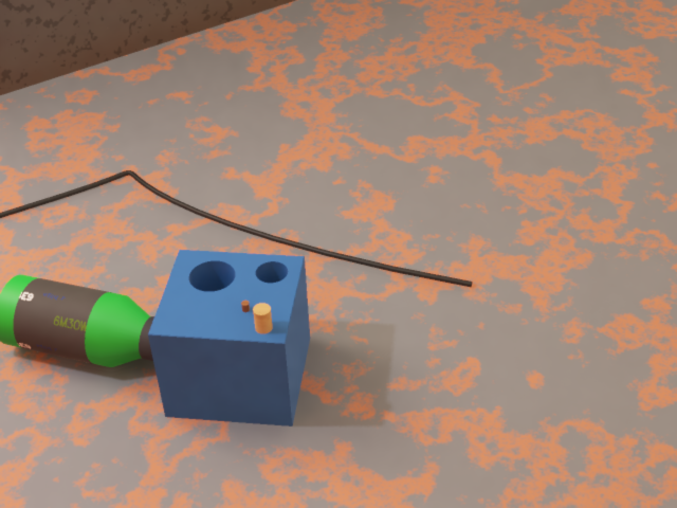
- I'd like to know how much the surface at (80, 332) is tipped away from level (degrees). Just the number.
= 56
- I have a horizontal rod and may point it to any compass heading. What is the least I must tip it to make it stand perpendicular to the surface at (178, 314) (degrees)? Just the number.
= 90
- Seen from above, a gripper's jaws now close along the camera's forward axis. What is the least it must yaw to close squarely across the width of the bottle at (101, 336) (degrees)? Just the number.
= 17
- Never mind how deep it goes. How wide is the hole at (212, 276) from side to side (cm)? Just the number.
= 3
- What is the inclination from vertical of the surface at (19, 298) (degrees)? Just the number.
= 67
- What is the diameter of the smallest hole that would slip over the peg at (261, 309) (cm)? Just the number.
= 1
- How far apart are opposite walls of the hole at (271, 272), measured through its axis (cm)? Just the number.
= 2
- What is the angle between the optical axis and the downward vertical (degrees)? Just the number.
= 50
